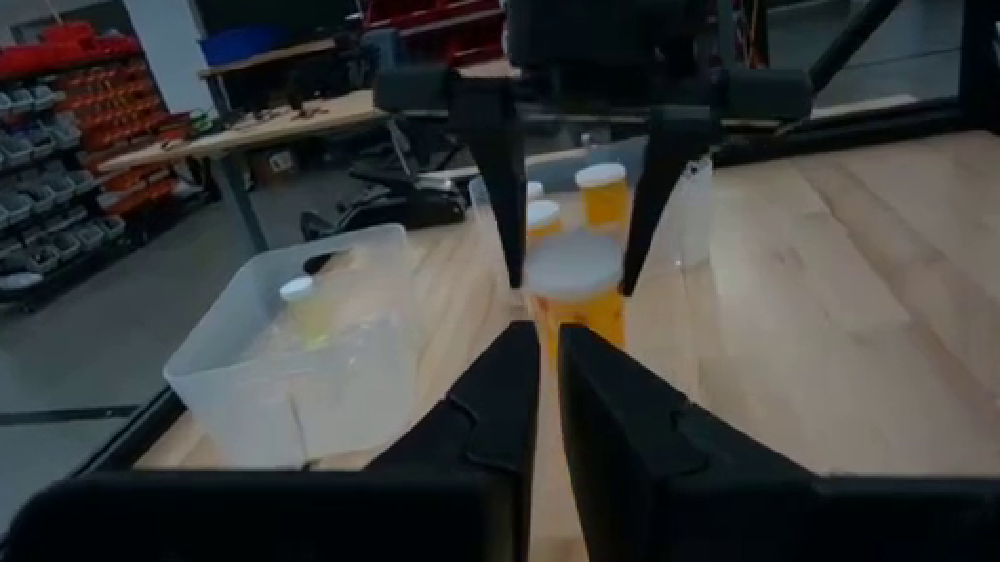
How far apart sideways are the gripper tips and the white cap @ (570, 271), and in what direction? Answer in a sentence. Compared with the fingertips, the white cap @ (570, 271) sits off to the side by 20 millimeters to the right.
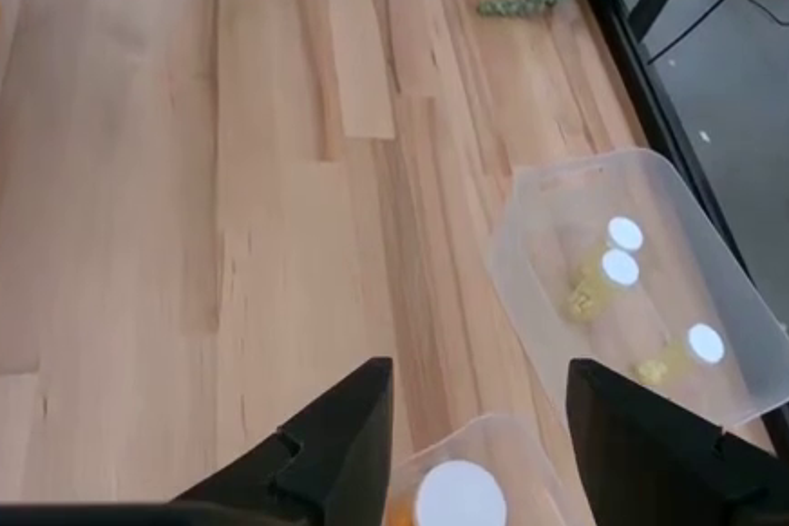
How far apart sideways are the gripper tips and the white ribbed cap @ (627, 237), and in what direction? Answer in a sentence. Compared with the fingertips, the white ribbed cap @ (627, 237) sits off to the side by 120 millimeters to the right.
